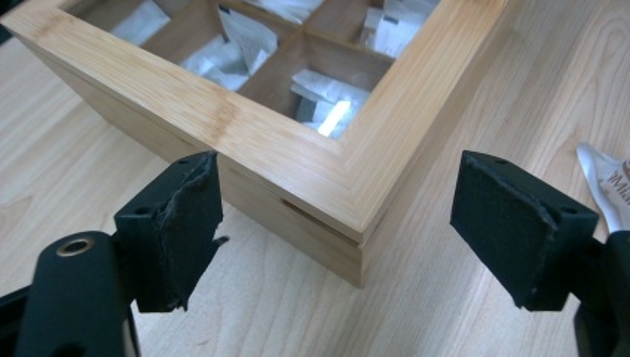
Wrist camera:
Euclidean distance pixel (593, 33) to the box at (284, 142) (metres)	0.264
Euclidean distance pixel (223, 153) to pixel (228, 101) (metres)	0.023
Euclidean distance pixel (563, 319) to pixel (367, 319) (metres)	0.093
Euclidean distance pixel (262, 39) to pixel (560, 26) (metres)	0.229
camera depth of the box at (284, 142) (metres)	0.111
depth to pixel (560, 26) (metres)	0.241
estimated depth of pixel (563, 319) (metres)	0.153
